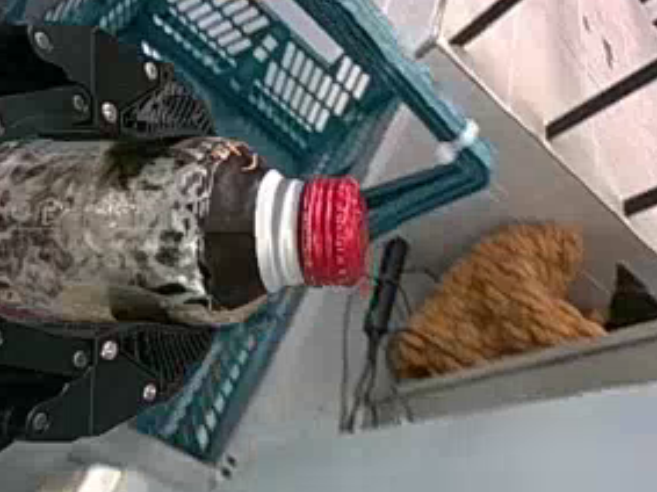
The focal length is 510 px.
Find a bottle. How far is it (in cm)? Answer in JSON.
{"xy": [117, 230], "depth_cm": 13.6}
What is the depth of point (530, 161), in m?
1.008
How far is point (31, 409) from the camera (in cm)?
10.2
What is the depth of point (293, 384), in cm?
101.8
